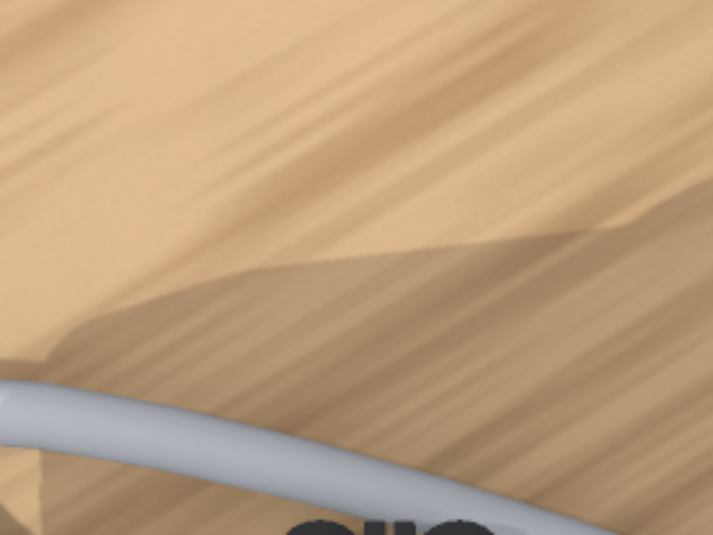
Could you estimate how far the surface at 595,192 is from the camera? Estimated at 13.6 centimeters.
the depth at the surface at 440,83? It's about 12.8 centimeters away.
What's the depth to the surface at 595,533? The depth is 14.6 centimeters.
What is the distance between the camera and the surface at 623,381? Maybe 14.5 centimeters.
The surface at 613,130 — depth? I'd say 13.4 centimeters.
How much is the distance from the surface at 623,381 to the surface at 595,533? Just about 1.9 centimeters.
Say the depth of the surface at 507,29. The depth is 12.8 centimeters.
